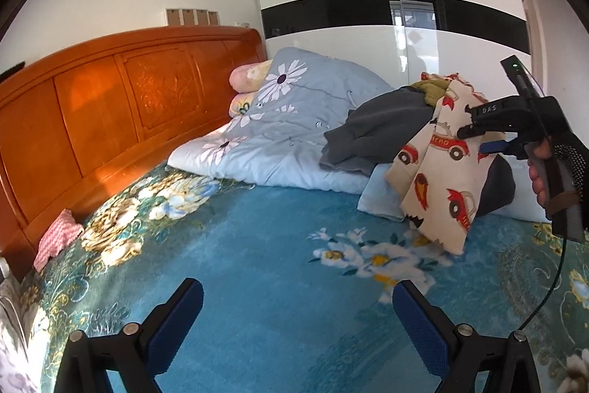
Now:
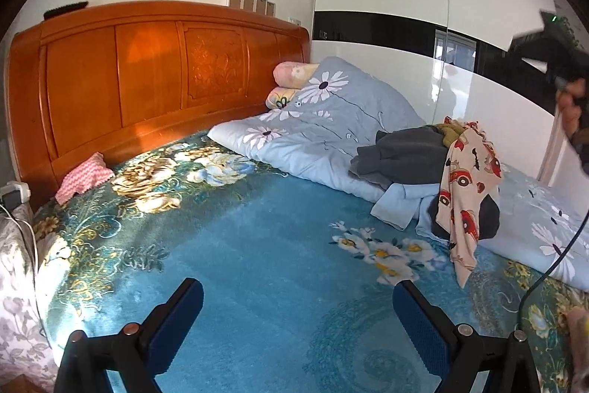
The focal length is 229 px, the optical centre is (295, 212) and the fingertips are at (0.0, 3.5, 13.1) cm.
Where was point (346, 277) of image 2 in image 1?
[336, 305]
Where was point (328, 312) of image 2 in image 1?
[315, 362]
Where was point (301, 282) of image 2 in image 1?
[277, 325]
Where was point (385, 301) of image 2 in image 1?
[393, 329]
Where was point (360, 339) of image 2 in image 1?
[364, 392]
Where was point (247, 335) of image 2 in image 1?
out of view
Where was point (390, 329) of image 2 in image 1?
[404, 369]
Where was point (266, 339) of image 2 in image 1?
out of view
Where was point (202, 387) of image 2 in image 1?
out of view
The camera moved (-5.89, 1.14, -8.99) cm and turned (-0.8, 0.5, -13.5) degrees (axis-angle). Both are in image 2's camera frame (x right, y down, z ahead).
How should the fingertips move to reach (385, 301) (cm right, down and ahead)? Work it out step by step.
Match in image 1: (393, 329)
Lens distortion: too large to triangulate
Estimated depth ≈ 29.5 cm
Right of the camera ≈ 12.9 cm
Down from the camera ≈ 12.9 cm
From the fingertips = (right, down, depth) − fingertips = (12.9, 12.9, 29.5) − (0.0, 3.5, 13.1) = (12.9, 9.4, 16.4) cm
Is that point where the fingertips would close? no
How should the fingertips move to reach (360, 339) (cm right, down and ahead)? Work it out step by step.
Match in image 1: (364, 392)
Lens distortion: too large to triangulate
Estimated depth ≈ 24.4 cm
Right of the camera ≈ 8.0 cm
Down from the camera ≈ 15.7 cm
From the fingertips = (right, down, depth) − fingertips = (8.0, 15.7, 24.4) − (0.0, 3.5, 13.1) = (8.0, 12.2, 11.3) cm
Is that point where the fingertips would close? no
